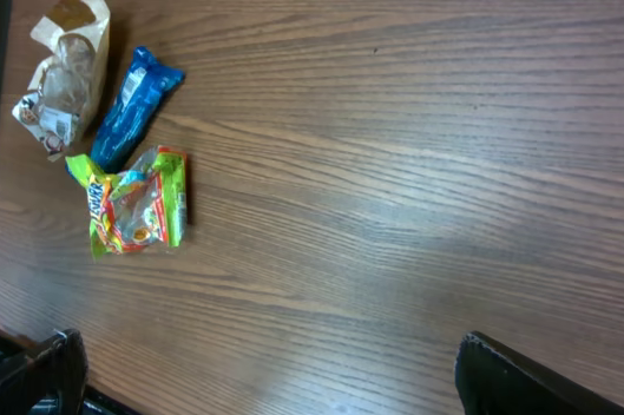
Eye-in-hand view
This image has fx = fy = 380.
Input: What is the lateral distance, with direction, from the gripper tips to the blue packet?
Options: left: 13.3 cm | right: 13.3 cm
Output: left: 13.3 cm
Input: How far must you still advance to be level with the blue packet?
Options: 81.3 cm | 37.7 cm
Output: 37.7 cm
